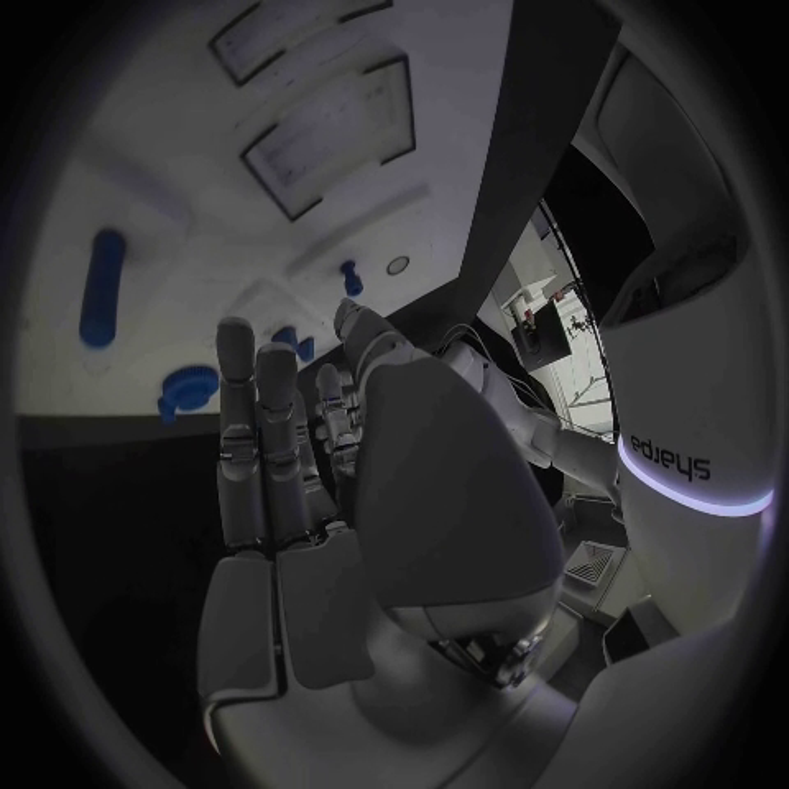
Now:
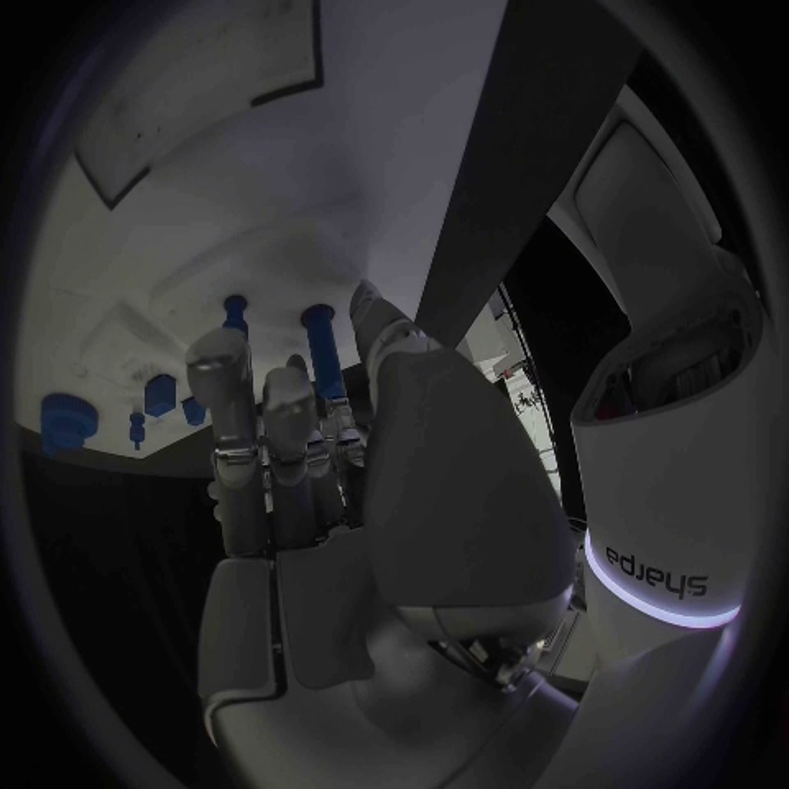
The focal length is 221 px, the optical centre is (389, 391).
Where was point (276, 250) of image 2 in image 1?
[377, 228]
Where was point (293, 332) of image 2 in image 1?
[380, 279]
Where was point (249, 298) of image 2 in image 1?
[356, 261]
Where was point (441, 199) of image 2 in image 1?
[477, 172]
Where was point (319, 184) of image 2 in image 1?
[402, 184]
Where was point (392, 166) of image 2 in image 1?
[444, 163]
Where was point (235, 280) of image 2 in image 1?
[347, 250]
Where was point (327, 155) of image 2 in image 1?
[406, 167]
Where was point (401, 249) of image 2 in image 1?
[453, 209]
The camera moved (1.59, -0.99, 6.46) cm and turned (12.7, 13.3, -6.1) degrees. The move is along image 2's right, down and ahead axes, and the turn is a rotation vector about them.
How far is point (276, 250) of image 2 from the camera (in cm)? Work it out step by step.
Same point in image 1: (377, 228)
Lens distortion: too large to triangulate
Depth ≈ 8.3 cm
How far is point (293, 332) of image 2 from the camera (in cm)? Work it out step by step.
Same point in image 1: (380, 279)
Lens distortion: too large to triangulate
Depth ≈ 13.9 cm
